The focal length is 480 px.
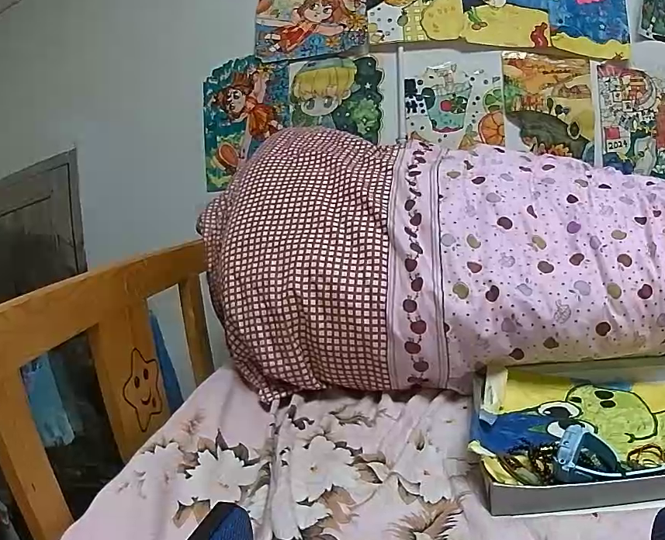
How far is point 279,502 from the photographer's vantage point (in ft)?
1.24

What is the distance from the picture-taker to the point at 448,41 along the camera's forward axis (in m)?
1.16

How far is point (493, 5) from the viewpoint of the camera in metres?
1.13

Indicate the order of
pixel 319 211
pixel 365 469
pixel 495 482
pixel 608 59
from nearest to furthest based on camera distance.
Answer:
pixel 495 482
pixel 365 469
pixel 319 211
pixel 608 59

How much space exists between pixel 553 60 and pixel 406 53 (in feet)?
1.30

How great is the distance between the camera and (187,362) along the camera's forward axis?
1369 mm

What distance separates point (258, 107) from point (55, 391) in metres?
1.16

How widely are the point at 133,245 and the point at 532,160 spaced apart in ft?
3.72

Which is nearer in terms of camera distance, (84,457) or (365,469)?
(365,469)

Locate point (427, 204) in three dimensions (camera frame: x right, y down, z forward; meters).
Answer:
(0.121, -0.087, 0.613)

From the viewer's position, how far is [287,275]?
0.60 m

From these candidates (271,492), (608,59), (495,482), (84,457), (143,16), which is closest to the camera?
(495,482)

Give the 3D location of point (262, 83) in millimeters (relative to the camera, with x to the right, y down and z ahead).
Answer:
(-212, -516, 1244)

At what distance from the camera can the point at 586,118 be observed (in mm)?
1141

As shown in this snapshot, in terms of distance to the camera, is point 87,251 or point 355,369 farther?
point 87,251

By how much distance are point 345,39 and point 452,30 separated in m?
0.28

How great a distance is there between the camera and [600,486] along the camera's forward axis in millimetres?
317

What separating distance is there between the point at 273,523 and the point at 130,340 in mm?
302

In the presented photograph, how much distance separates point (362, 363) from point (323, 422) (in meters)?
0.09

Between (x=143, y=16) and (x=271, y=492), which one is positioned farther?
(x=143, y=16)

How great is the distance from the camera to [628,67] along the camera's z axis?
1096 mm

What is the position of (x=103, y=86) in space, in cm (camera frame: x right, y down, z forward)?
(-74.3, -60.1, 131.0)

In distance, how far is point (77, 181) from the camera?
4.452 feet
